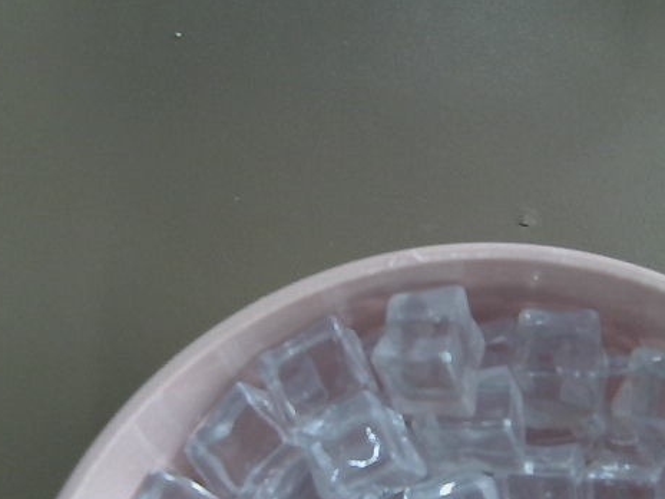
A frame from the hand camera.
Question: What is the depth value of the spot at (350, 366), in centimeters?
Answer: Around 16.8 cm.

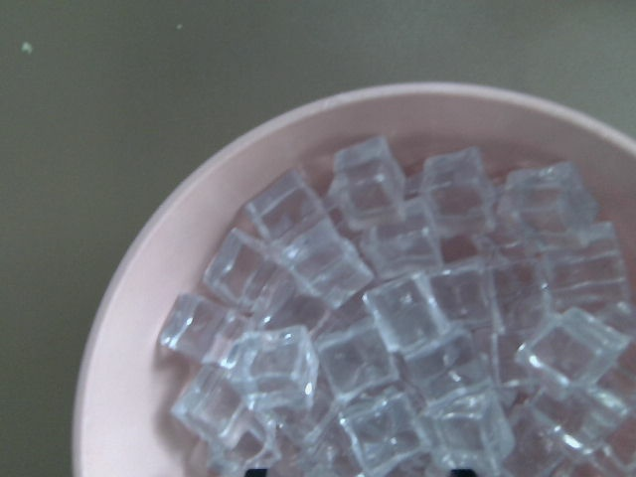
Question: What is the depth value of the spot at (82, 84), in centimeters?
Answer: Around 24.3 cm.

